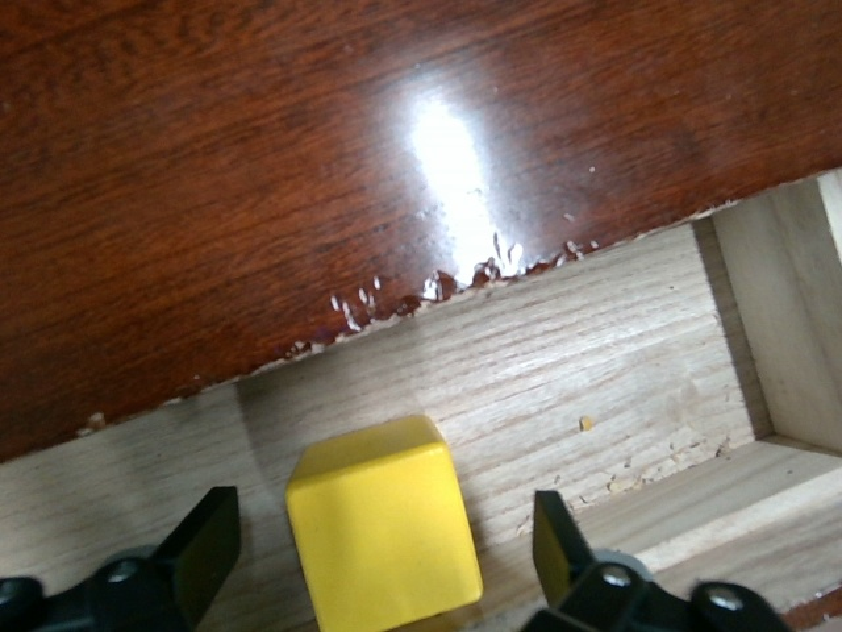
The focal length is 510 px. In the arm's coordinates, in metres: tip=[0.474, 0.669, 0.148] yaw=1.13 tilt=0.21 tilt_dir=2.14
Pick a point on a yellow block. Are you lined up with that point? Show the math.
Yellow block: pixel (375, 507)
Where the gripper would land: (390, 503)
Gap right in the picture ≈ -0.005 m
Gap up in the picture ≈ 0.004 m
Picture right, in the arm's axes = (cos(yaw), sin(yaw)) = (cos(1.13), sin(1.13)) = (0.427, 0.904)
Picture up, in the arm's axes = (-sin(yaw), cos(yaw)) = (-0.904, 0.427)
Move = gap right × picture right + gap up × picture up = -0.005 × (0.427, 0.904) + 0.004 × (-0.904, 0.427) = (-0.006, -0.003) m
New position = tip + move = (0.474, 0.669) + (-0.006, -0.003) = (0.468, 0.666) m
Length of the move = √((-0.006)² + (-0.003)²) = 0.007 m
Lined up (within 0.02 m)? 0.007 < 0.02, so yes
